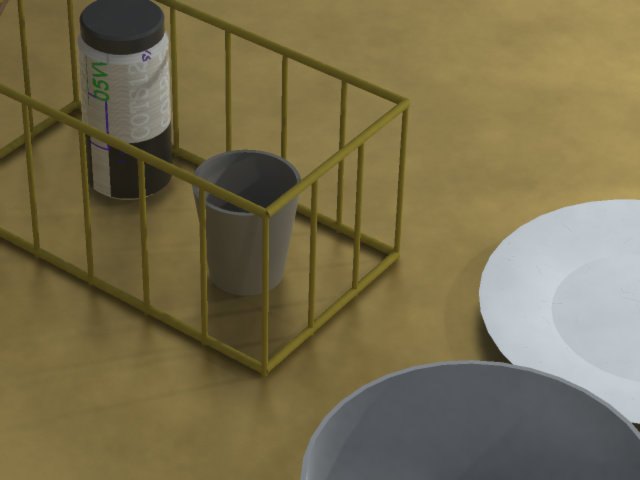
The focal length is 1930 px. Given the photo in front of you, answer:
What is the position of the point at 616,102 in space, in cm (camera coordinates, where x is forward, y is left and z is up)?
(154.6, -23.8, 11.0)

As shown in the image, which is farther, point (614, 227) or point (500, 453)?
point (614, 227)

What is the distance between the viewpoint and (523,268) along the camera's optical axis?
4.459ft

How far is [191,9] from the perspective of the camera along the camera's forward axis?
1381 mm

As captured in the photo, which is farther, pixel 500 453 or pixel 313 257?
pixel 313 257

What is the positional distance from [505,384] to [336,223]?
30.2 cm

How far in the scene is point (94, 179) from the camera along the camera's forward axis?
4.668ft

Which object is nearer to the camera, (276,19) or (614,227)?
(614,227)

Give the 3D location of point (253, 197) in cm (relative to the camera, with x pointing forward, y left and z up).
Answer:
(136.3, 4.7, 3.0)

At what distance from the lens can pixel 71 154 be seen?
1.473 metres

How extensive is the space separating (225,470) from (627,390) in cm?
27.0

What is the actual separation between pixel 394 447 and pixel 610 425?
132 mm

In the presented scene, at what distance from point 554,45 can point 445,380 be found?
550mm

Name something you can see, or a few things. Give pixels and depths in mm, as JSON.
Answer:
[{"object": "cup", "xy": [244, 230], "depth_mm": 1300}]

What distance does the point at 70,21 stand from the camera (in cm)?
146.9

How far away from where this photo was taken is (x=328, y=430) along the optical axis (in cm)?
109.1

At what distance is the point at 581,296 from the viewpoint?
134.8cm

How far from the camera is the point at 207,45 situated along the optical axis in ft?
5.238
